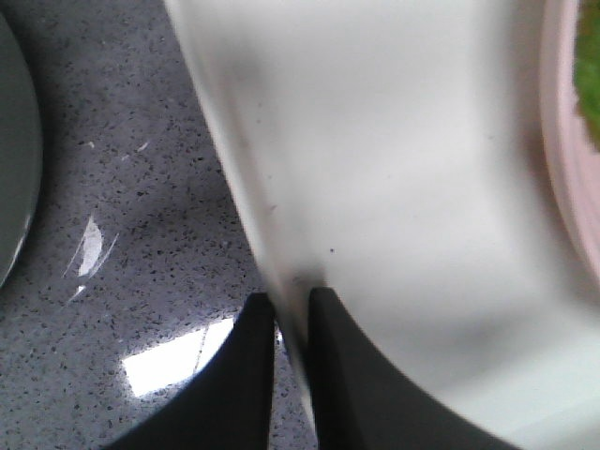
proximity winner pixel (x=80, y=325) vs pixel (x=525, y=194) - pixel (x=525, y=194)
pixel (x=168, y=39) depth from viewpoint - 0.257 m
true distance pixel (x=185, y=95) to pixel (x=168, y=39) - 0.032 m
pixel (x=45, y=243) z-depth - 0.252 m
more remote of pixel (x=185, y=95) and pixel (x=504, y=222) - pixel (x=185, y=95)
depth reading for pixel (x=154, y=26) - 0.257 m
